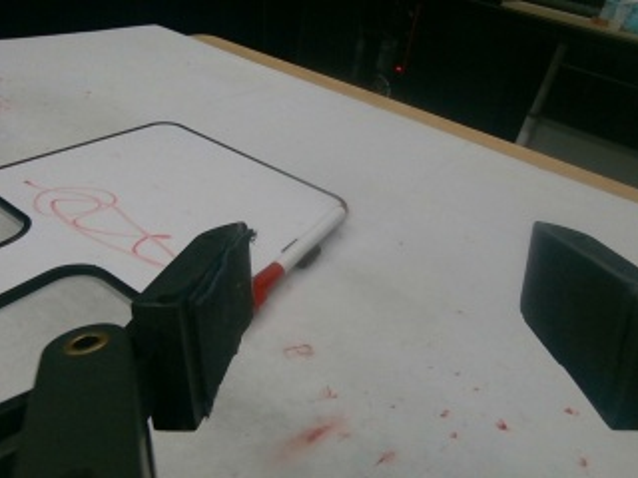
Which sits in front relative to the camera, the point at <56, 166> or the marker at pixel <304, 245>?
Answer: the marker at pixel <304, 245>
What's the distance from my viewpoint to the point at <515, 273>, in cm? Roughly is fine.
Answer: 29 cm
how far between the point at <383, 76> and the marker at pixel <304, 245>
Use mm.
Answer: 1837 mm
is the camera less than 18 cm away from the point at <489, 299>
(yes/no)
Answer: no
